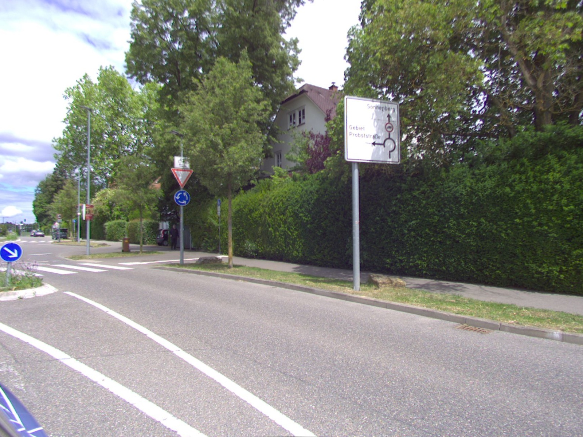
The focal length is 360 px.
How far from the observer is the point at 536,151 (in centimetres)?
920

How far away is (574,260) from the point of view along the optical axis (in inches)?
319

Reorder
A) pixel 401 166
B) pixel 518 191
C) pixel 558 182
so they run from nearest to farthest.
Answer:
1. pixel 558 182
2. pixel 518 191
3. pixel 401 166

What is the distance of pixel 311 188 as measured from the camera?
15.3 m

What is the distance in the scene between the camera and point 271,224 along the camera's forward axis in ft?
55.9

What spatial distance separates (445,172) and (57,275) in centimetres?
1269

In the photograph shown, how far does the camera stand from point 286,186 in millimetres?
17113

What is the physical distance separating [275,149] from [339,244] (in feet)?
52.7

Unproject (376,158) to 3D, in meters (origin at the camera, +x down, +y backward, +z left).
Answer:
(-1.41, -8.76, -2.07)

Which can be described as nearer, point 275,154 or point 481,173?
point 481,173

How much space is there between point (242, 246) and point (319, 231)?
6102 millimetres

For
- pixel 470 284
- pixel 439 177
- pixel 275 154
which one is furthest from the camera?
pixel 275 154

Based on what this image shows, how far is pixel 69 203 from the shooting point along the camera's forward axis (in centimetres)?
4018

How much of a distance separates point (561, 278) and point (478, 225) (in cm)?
220

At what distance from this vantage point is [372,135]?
894 cm

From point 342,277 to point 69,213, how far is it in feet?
131

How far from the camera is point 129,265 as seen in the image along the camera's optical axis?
15459mm

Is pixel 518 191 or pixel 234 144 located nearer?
pixel 518 191

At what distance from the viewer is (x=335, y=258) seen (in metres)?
13.8

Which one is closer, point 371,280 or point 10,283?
point 10,283

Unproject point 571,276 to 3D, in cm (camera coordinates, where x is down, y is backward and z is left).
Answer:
(127, -815, -631)

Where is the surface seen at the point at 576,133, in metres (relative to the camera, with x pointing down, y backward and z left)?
(-1.92, -8.45, -6.67)

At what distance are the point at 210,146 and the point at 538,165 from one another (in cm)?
944
